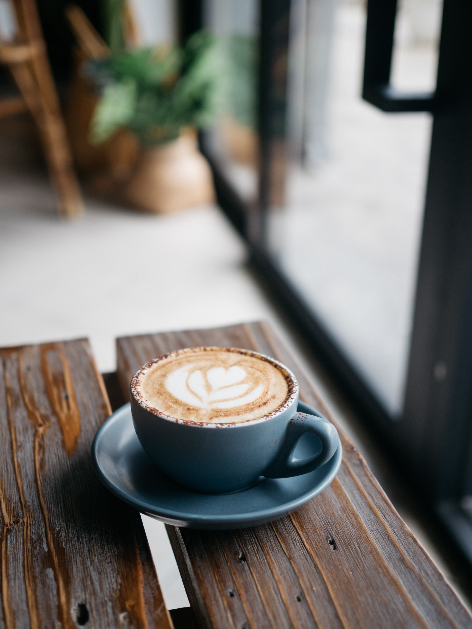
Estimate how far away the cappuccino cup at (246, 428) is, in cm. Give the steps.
Endpoints: (134, 426), (335, 428)
Actual size ≈ 15.8 cm
Size in the image = √((335 - 134)² + (428 - 426)²) = 201 px
Focal length ≈ 620 px
Distance = focal length · actual size / size in the image = 620 · 15.8 / 201 = 48.7 cm
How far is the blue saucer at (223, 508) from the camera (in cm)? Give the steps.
Endpoints: (93, 443), (332, 480)
Actual size ≈ 19.4 cm
Size in the image = √((332 - 93)² + (480 - 443)²) = 242 px
Distance = focal length · actual size / size in the image = 620 · 19.4 / 242 = 49.7 cm
